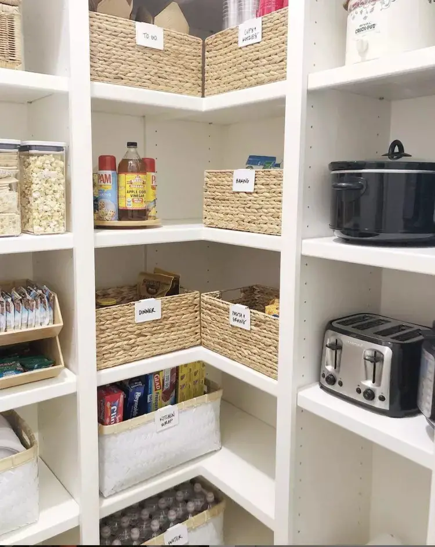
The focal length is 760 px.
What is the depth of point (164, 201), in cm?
264.0
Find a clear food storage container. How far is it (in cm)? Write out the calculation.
Location: (43, 187)
Edges: (42, 141), (44, 233)
Size in pixels = √((44 − 42)² + (233 − 141)²) = 92 px
True size ≈ 24.5 cm
Distance = focal length × true size / size in pixels = 760 × 24.5 / 92 = 202.4 cm
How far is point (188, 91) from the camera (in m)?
2.304
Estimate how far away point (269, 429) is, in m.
2.636
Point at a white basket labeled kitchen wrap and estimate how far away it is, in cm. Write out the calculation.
Location: (155, 445)
Edges: (99, 472), (220, 408)
Size in pixels = √((220 − 99)² + (472 − 408)²) = 137 px
True size ≈ 41.5 cm
Distance = focal length × true size / size in pixels = 760 × 41.5 / 137 = 230.2 cm
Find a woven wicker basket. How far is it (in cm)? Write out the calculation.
Location: (144, 60)
Edges: (90, 42), (202, 74)
Size in pixels = √((202 − 90)² + (74 − 42)²) = 116 px
True size ≈ 33.3 cm
Distance = focal length × true size / size in pixels = 760 × 33.3 / 116 = 218.2 cm
